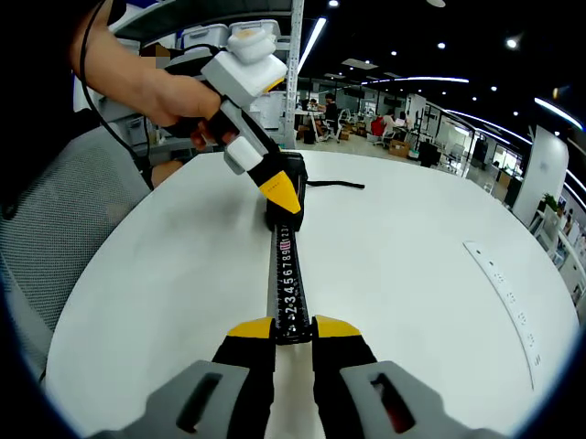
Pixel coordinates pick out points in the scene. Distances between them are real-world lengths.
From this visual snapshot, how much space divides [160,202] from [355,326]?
1.133ft

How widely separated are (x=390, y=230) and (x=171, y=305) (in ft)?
0.905

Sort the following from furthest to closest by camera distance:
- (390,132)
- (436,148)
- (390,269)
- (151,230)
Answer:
(390,132) → (436,148) → (151,230) → (390,269)

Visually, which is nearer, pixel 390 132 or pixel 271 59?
pixel 271 59

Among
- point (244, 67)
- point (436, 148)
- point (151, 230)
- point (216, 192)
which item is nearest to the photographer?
point (244, 67)

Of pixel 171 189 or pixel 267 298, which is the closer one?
pixel 267 298

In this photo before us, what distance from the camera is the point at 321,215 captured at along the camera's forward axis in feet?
0.879

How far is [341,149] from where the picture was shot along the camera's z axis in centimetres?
361.0

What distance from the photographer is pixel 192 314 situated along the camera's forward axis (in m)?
0.135

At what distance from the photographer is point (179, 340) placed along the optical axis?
112mm

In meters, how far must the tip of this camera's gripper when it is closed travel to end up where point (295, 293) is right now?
0.016

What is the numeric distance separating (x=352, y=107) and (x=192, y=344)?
255.88 inches

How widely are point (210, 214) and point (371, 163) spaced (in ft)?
1.514

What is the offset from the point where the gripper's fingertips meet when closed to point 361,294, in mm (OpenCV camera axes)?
(55, 1, 39)

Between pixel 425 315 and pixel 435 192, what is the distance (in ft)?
1.256

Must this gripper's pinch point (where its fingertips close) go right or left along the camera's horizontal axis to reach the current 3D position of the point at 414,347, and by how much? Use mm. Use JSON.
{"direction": "right", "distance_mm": 94}

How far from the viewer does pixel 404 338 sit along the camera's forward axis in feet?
0.406

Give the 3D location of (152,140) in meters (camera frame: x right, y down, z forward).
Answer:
(-1.019, -0.605, 0.990)

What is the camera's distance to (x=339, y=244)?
0.720 ft

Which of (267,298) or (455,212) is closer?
(267,298)

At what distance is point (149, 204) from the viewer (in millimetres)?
276

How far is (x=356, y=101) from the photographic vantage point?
4.981m

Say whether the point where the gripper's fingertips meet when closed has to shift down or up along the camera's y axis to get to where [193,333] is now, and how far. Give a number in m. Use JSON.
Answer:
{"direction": "down", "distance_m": 0.023}

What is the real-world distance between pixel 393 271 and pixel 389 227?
87 millimetres

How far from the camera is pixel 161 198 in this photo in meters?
0.291

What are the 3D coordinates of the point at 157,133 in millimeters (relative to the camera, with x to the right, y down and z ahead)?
(-992, -661, 995)

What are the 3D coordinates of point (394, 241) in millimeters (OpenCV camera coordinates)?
(126, 21, 228)
